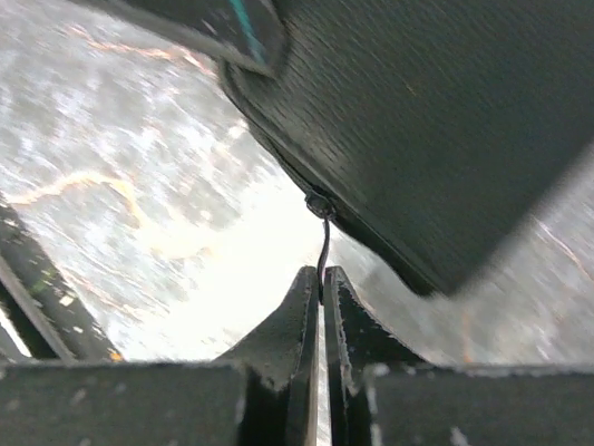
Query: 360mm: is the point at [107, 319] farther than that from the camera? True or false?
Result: False
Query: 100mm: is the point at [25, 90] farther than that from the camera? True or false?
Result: True
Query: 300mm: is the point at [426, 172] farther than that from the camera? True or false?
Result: False
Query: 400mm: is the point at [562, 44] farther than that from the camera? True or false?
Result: False
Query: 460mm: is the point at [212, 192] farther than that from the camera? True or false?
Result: False
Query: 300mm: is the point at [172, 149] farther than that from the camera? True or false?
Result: False
